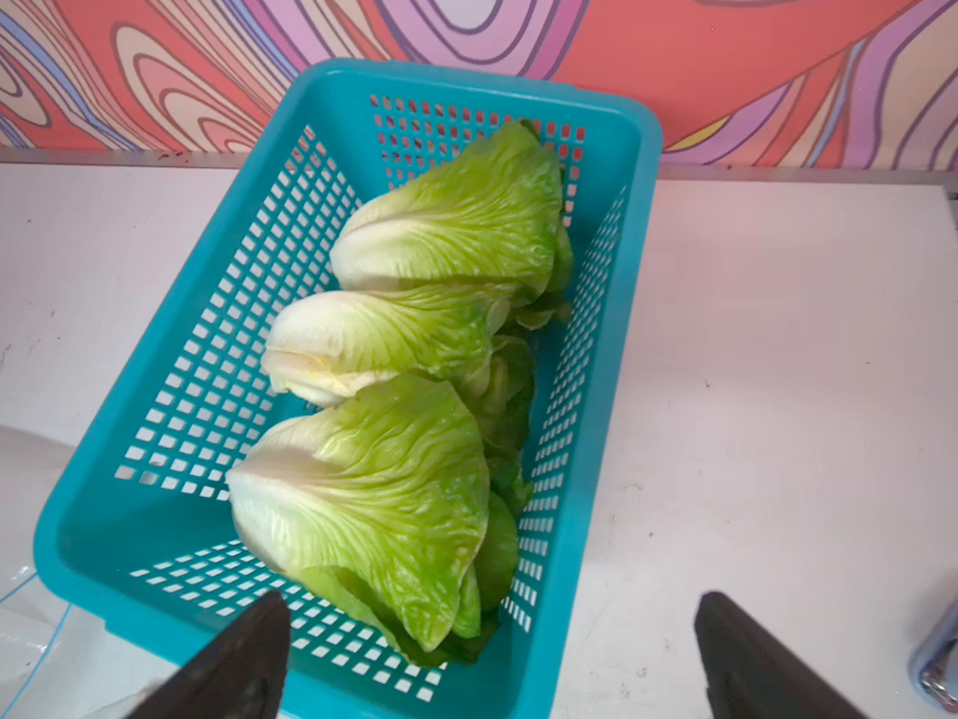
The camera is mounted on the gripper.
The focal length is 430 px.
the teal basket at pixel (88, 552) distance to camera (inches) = 8.7
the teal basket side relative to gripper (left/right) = left
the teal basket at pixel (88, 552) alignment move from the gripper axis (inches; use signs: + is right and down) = (-8.2, 3.5)
